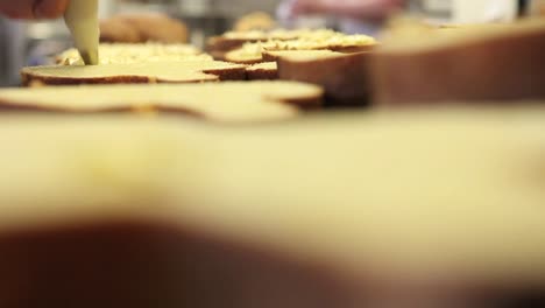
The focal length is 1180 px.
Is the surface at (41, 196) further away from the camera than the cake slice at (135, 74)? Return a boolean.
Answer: false
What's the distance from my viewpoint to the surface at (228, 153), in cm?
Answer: approx. 73.9 centimeters
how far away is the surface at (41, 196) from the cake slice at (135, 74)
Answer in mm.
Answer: approx. 508 millimeters
